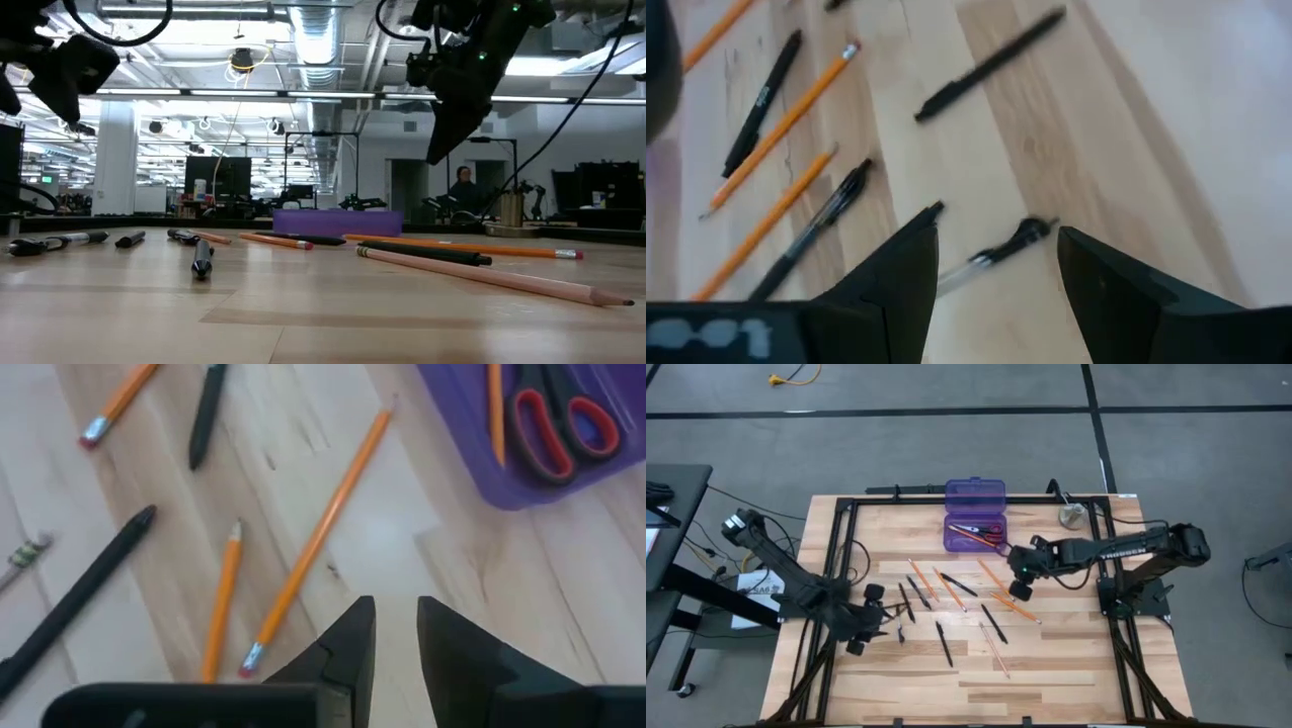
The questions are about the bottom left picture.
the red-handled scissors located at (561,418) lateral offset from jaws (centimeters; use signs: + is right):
12
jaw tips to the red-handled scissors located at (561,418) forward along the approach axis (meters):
0.16
